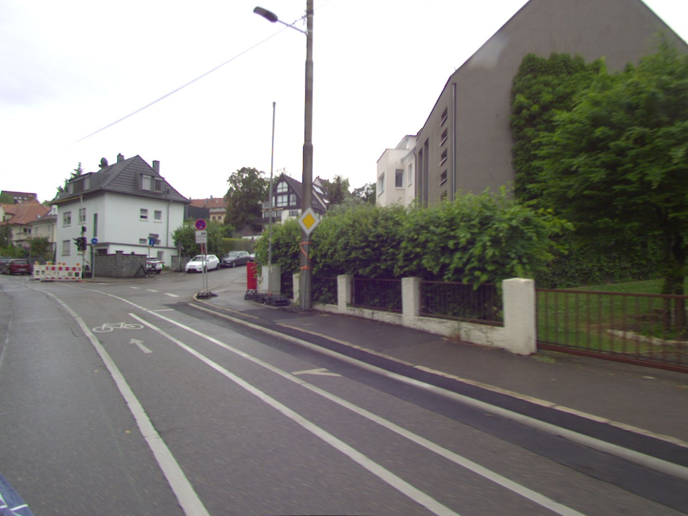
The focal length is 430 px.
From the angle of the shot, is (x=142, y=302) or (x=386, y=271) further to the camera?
(x=142, y=302)

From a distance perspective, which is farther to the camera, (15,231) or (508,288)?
(15,231)

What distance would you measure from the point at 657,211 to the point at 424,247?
6.52 metres

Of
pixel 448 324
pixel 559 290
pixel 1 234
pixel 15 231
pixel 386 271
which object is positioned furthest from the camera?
pixel 15 231

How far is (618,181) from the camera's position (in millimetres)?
9373

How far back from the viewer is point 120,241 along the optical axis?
3947cm

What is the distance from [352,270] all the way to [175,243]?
3726cm

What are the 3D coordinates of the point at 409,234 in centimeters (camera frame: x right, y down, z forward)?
(136, -48, 904)

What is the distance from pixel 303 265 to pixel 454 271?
5.35 metres

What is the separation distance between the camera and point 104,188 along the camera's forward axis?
38125 millimetres

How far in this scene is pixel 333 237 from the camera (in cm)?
1124

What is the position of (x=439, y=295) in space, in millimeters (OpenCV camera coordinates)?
(1973, 754, 8977)

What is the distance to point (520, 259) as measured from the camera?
732cm

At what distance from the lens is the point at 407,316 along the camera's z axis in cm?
911

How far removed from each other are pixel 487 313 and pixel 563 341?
1630mm

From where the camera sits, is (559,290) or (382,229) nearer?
(559,290)

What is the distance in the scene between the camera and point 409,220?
951cm

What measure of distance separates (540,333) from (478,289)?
1.17 metres

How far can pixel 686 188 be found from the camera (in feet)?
25.3

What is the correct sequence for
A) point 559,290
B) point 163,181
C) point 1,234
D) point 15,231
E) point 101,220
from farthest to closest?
point 15,231, point 1,234, point 163,181, point 101,220, point 559,290

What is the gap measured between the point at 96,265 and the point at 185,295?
64.5 ft

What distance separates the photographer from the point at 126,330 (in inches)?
358

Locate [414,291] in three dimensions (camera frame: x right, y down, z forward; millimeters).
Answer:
(1441, 676, 8907)
